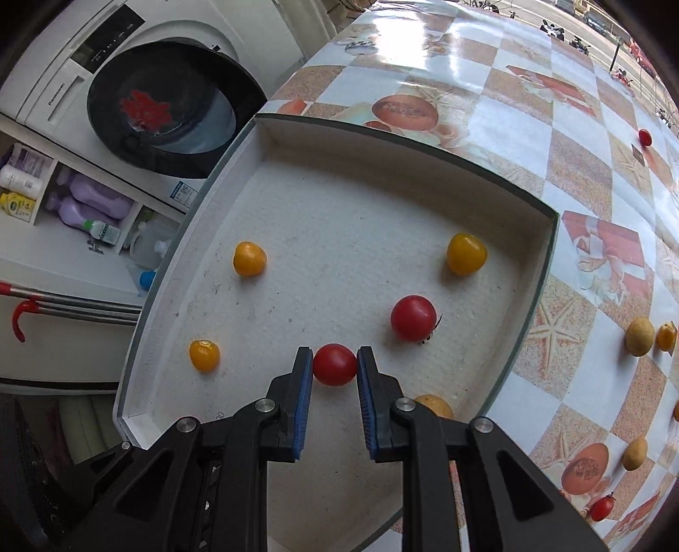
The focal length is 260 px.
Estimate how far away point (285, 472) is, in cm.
13.7
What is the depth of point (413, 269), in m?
0.138
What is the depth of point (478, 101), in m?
0.144
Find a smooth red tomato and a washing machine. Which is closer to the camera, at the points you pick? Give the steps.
Smooth red tomato: at (334, 364), depth ≈ 11.8 cm
Washing machine: at (161, 101), depth ≈ 33.3 cm
Compare the depths: 11.8 < 33.3
Closer to the camera: smooth red tomato
